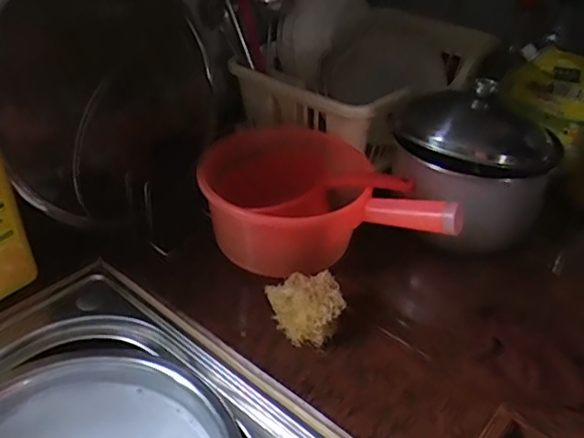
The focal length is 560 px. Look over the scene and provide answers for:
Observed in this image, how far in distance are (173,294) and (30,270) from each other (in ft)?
0.57

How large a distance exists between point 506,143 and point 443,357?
0.28m

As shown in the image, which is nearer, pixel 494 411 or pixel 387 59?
pixel 494 411

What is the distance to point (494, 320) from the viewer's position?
0.61 metres

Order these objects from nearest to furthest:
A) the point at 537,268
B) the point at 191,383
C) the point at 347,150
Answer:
the point at 191,383, the point at 347,150, the point at 537,268

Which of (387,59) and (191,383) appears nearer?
(191,383)

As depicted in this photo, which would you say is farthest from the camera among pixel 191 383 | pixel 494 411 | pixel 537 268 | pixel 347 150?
pixel 537 268

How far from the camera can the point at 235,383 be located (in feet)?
1.93

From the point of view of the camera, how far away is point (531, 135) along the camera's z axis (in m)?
0.68

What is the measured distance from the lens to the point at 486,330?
60.0 cm

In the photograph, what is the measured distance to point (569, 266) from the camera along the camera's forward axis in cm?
87.8

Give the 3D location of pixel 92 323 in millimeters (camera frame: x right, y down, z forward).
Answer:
(-237, 124, 665)

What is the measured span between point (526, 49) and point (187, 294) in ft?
2.10

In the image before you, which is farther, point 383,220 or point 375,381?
point 383,220

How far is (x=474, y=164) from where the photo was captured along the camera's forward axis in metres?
0.63

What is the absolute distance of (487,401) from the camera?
1.803 ft

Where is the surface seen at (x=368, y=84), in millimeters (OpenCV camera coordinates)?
(130, -228, 949)

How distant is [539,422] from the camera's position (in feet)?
1.75

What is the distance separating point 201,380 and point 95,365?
132mm

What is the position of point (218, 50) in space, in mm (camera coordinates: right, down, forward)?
(-116, -267, 888)

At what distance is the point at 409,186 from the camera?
2.200 feet

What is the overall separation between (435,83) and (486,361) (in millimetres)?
657

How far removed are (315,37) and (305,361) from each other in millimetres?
618
